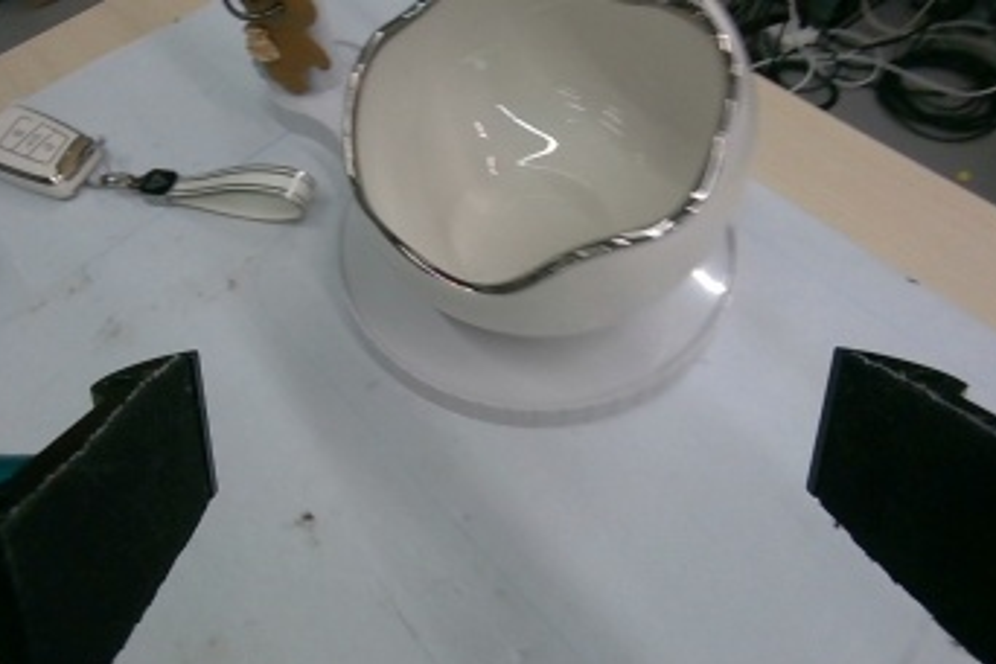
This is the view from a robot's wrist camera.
**Question:** After swapping the car key fob near 36,144 with the white strap near 240,190, is the white strap near 240,190 on the right or left side of the car key fob near 36,144, as seen by the camera?
**Answer:** left

**Question:** In which direction, leftward or rightward from the camera, would a sideways sweep of the car key fob near 36,144 bring it into contact with the white strap near 240,190?
**Answer:** rightward

